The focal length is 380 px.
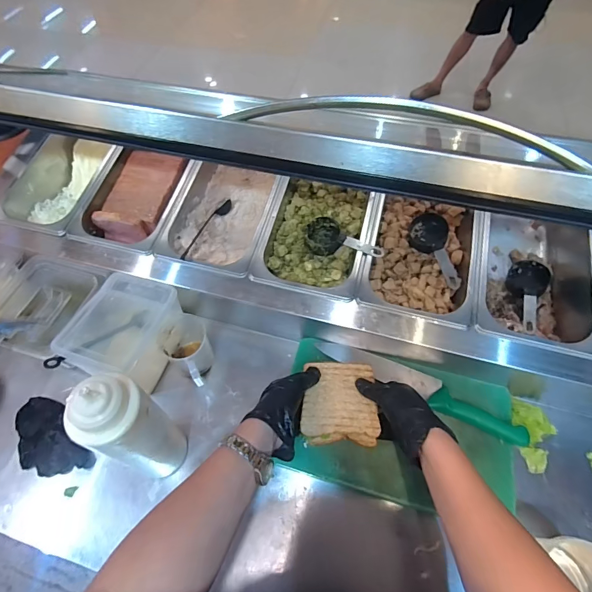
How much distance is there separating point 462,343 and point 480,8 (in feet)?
8.248

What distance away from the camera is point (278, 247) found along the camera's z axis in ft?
2.190

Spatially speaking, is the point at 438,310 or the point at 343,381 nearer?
the point at 343,381

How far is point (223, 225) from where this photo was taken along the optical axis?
736mm

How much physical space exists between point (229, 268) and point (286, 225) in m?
0.130

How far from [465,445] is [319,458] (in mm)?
207

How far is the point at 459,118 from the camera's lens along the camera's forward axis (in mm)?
352

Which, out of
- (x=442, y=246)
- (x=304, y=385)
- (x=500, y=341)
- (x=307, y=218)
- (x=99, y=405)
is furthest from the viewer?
(x=307, y=218)

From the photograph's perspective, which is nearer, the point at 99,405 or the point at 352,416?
the point at 99,405

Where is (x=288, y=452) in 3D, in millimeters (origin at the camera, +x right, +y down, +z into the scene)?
(-10, 185, 455)

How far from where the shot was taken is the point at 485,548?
36.6 centimetres

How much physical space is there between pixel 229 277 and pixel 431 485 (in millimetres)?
401

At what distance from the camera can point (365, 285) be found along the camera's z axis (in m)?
0.602

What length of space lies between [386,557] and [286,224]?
21.73 inches

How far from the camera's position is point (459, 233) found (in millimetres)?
693

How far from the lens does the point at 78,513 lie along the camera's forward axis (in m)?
0.550

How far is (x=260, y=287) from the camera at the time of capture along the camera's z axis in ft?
1.993

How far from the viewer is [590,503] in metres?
0.566

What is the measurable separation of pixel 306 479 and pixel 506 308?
437 mm

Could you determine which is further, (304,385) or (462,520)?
(304,385)

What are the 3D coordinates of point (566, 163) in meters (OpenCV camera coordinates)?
(0.244, -0.121, 0.346)

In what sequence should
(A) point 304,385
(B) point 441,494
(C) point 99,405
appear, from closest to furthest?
(C) point 99,405 < (B) point 441,494 < (A) point 304,385

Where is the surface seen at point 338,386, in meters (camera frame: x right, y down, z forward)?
(0.058, 0.126, 0.537)
